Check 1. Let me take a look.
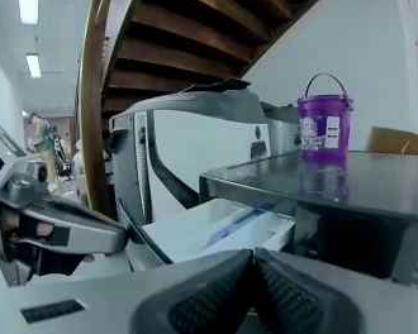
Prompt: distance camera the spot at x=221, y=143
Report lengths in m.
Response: around 0.607 m

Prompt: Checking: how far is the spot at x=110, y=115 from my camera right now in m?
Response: around 1.709 m

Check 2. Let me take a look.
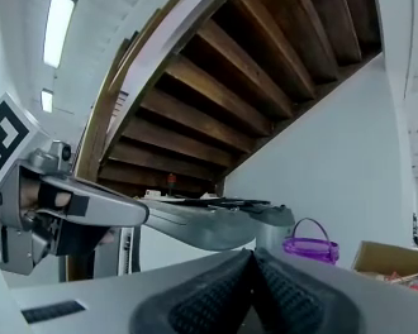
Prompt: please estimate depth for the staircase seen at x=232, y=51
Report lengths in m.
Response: around 1.054 m

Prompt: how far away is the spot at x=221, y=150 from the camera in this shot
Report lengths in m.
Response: around 1.973 m

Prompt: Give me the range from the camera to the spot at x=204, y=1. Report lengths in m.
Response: around 0.816 m

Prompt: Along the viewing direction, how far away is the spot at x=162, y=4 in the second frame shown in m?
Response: around 1.135 m

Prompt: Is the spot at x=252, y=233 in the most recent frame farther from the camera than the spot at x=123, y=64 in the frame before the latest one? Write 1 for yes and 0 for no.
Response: 0

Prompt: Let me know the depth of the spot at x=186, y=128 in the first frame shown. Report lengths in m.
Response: around 0.606 m

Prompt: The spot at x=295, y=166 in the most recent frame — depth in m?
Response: around 1.606 m

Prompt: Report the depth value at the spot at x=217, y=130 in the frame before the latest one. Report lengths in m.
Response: around 0.597 m

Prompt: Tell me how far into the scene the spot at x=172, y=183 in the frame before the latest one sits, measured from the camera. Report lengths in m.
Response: around 0.648 m

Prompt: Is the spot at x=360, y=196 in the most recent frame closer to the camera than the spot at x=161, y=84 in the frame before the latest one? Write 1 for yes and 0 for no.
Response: 1

